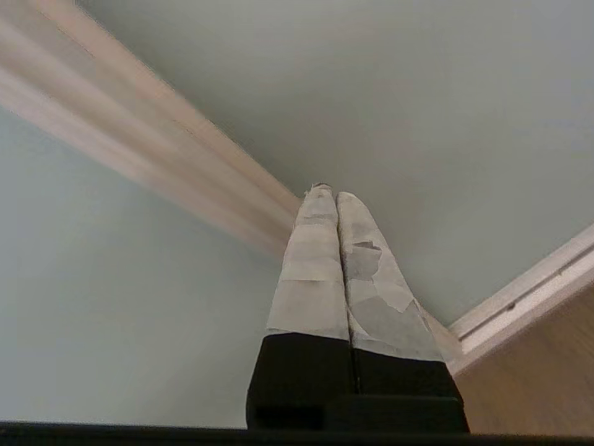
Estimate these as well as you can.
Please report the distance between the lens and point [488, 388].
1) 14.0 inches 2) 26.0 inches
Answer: 2)
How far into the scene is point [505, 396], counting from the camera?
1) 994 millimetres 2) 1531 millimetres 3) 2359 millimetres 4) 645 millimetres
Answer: 4)
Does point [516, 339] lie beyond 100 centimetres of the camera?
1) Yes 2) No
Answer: 2)
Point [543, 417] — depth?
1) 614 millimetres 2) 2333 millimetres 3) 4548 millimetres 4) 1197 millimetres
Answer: 1)
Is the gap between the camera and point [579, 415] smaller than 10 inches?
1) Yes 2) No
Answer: 2)
